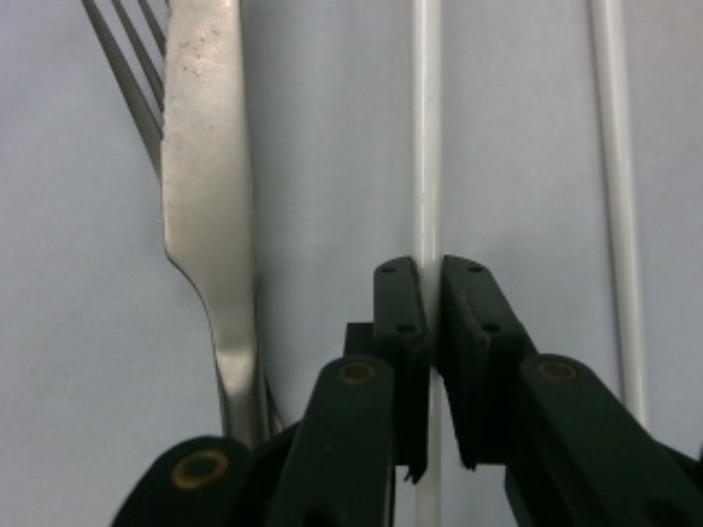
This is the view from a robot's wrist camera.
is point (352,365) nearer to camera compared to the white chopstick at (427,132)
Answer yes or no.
yes
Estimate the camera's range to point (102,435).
roughly 134 mm
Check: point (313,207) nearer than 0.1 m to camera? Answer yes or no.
no
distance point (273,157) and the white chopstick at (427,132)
roughly 42 mm
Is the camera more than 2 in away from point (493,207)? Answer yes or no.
yes
